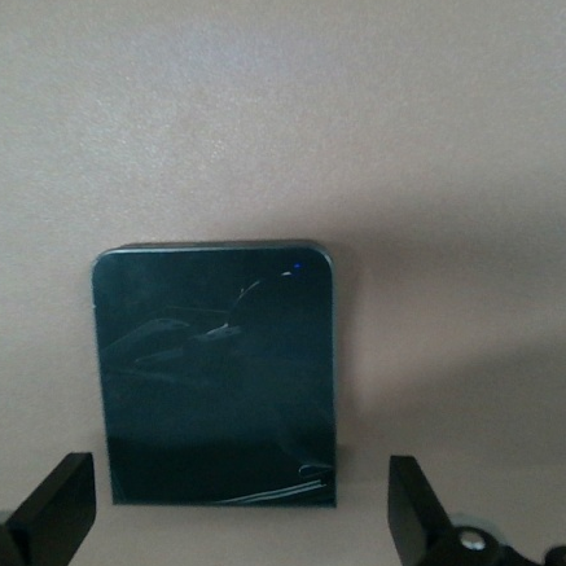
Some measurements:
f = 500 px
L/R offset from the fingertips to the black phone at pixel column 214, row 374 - left by 0.009 m
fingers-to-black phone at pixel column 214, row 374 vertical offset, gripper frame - up by 0.034 m
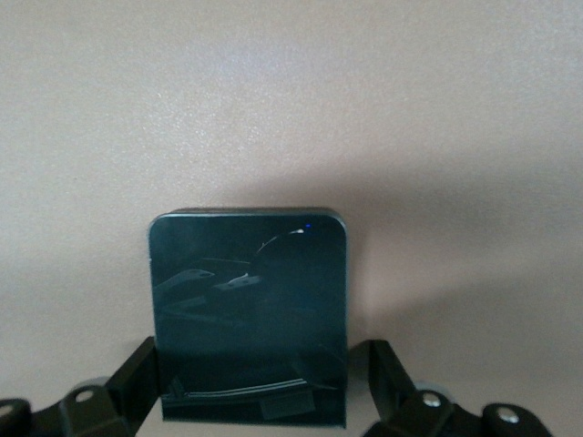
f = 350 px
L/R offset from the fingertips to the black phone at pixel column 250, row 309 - left by 0.005 m
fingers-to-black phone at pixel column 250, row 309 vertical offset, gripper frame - up by 0.031 m
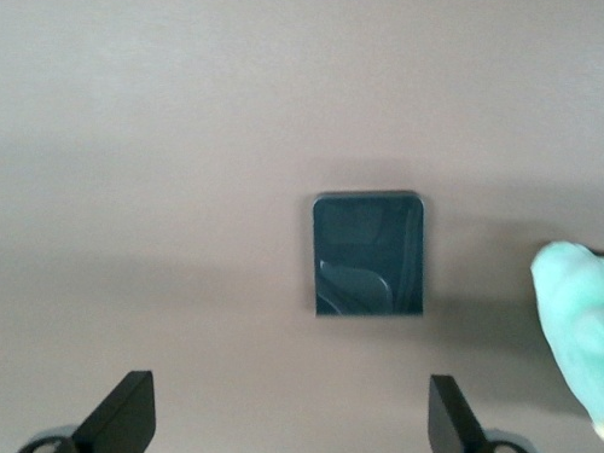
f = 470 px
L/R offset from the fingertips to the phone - right by 0.040 m
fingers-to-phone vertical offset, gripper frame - up by 0.016 m
